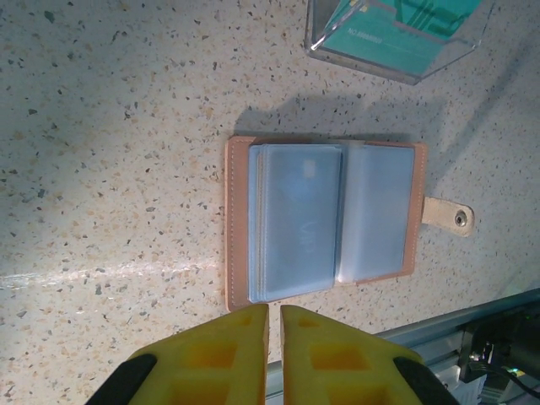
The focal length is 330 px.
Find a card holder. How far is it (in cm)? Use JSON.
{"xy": [374, 206], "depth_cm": 23.4}
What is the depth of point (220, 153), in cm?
18.3
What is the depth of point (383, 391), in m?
0.056
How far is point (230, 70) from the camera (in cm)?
17.7
